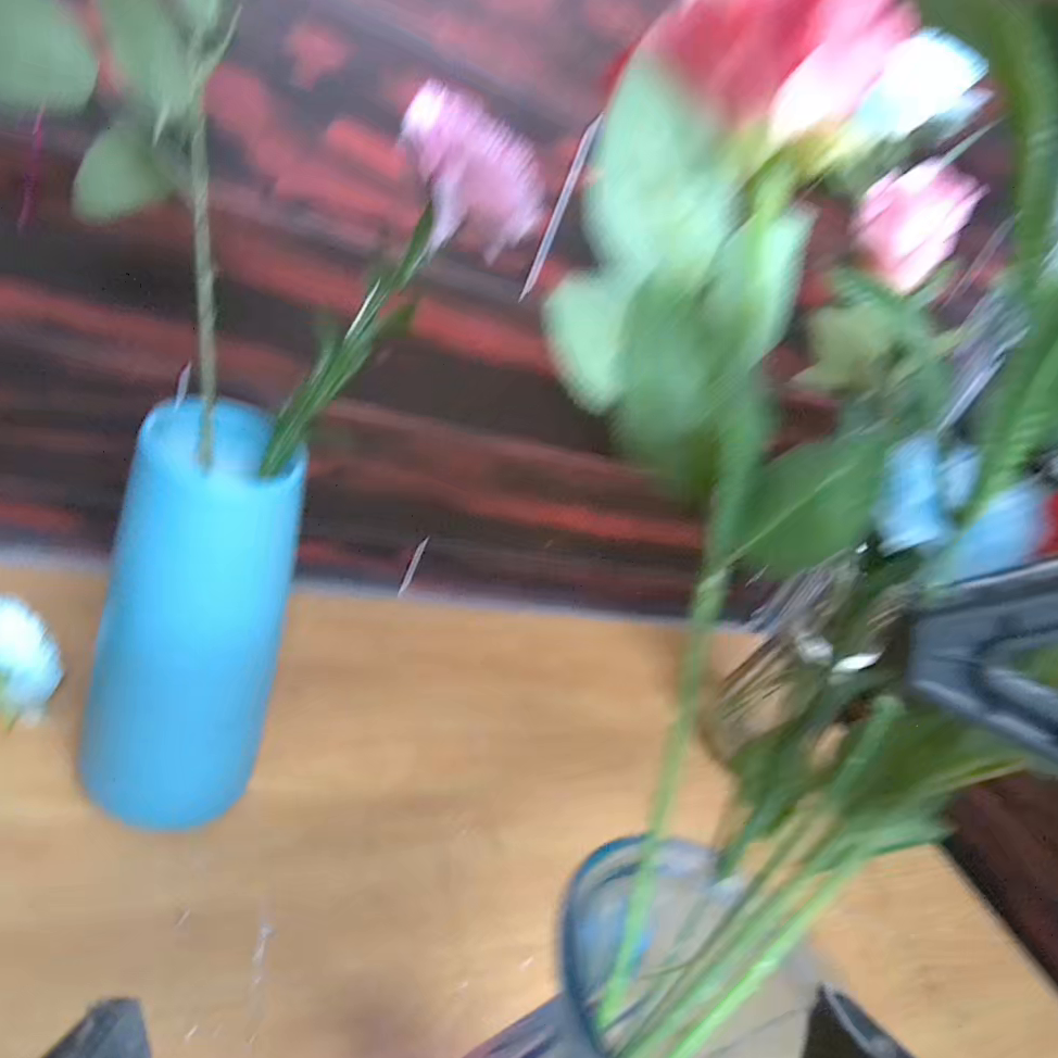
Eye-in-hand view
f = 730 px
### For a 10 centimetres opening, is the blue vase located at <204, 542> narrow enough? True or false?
true

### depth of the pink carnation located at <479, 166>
around 30.1 centimetres

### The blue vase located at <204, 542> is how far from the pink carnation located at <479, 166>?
around 18.8 centimetres

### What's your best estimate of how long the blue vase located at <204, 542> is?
around 22.1 centimetres

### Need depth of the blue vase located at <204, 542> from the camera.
around 32.1 centimetres

